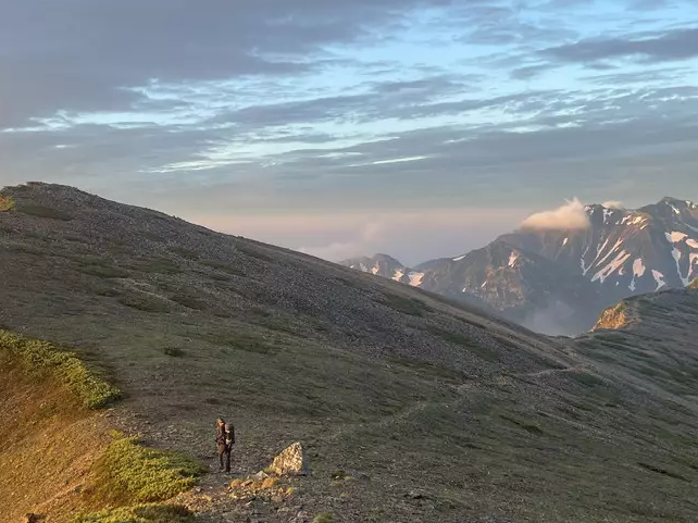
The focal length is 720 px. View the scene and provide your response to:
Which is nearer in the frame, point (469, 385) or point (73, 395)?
point (73, 395)

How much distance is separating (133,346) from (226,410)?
12728 mm

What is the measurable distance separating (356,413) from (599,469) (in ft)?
58.0

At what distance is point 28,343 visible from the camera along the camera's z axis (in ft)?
146

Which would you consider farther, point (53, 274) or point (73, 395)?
point (53, 274)

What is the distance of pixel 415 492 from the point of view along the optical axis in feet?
92.1

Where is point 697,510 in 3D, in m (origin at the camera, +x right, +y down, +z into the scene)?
(20.56, 15.08, 47.69)

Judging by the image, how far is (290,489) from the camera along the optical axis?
23956 mm

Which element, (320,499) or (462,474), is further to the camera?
(462,474)

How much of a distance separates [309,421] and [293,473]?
12.8 m

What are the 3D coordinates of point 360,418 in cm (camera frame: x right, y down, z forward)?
(53, 947, 4403)

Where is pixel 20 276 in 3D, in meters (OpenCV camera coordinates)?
(-30.83, 1.57, 63.86)

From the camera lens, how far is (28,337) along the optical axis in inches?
1808

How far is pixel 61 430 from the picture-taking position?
3397 centimetres

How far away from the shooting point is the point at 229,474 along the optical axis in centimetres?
2647

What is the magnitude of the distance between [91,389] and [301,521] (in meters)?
20.3

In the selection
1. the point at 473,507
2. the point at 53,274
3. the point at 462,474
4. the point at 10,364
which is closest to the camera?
the point at 473,507

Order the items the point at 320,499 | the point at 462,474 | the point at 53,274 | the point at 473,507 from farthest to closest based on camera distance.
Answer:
the point at 53,274
the point at 462,474
the point at 473,507
the point at 320,499

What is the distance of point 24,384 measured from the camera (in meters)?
40.6

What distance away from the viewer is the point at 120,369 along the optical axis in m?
41.4

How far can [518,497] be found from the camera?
3364 cm

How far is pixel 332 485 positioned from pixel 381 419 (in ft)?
65.7

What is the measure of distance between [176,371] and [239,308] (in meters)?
33.0
